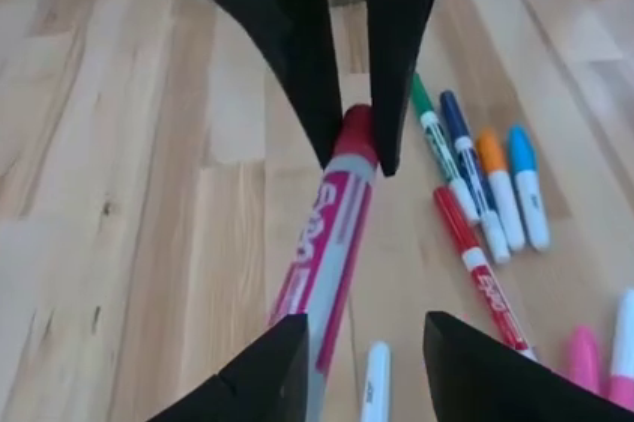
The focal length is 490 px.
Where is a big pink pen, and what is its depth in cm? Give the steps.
Location: (326, 256)
Edges: (291, 268), (349, 282)
Size in pixels = sqrt((349 - 291)^2 + (282 - 268)^2) = 60 px
Physical size ≈ 1.6 cm
Depth = focal length * physical size / size in pixels = 490 * 1.6 / 60 = 13.1 cm
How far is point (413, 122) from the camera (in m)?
0.33
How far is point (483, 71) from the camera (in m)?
0.35
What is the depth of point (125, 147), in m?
0.34
